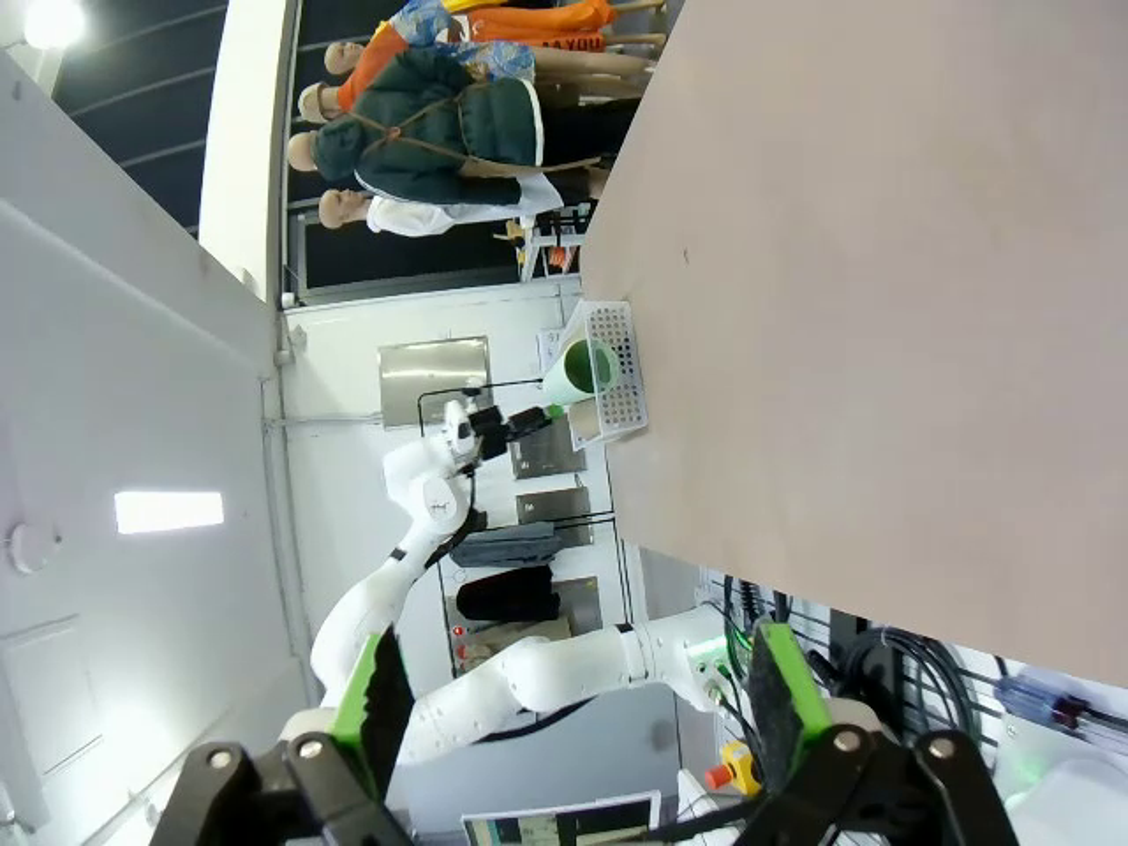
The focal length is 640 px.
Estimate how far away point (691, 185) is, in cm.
63.1
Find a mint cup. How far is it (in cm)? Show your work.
Location: (570, 379)
Opposite edges: (567, 347), (590, 397)
Size in pixels = sqrt((590 - 567)**2 + (397 - 347)**2) = 55 px
Actual size ~ 9.1 cm
Depth = focal length * actual size / size in pixels = 640 * 9.1 / 55 = 105.9 cm
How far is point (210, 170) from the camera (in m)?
3.85
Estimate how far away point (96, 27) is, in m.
3.44
